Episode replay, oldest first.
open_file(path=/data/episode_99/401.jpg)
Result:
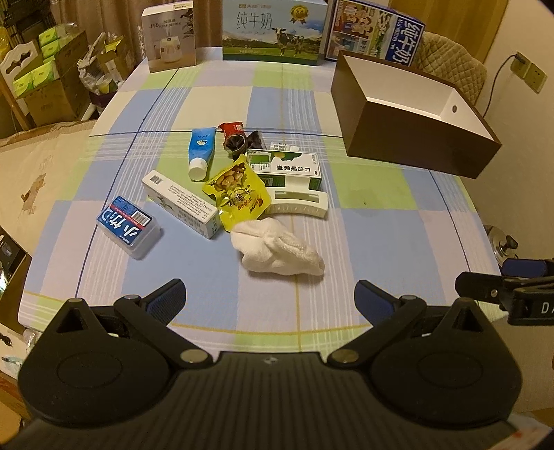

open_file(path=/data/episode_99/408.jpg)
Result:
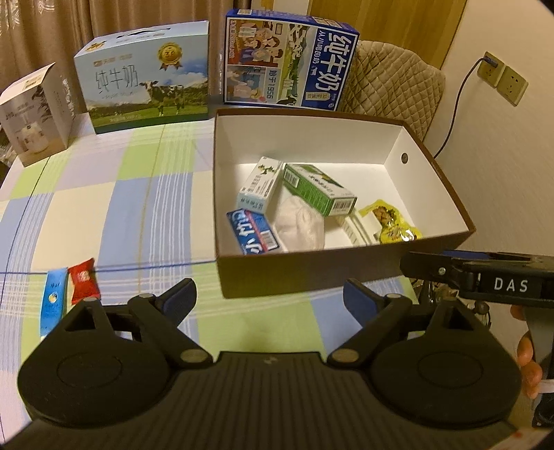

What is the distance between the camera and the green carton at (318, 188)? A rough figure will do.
14 inches.
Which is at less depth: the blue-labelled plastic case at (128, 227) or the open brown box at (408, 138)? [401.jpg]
The blue-labelled plastic case.
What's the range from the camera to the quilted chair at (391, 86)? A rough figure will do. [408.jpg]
24 inches.
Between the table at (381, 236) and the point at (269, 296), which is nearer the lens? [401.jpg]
The point at (269, 296).
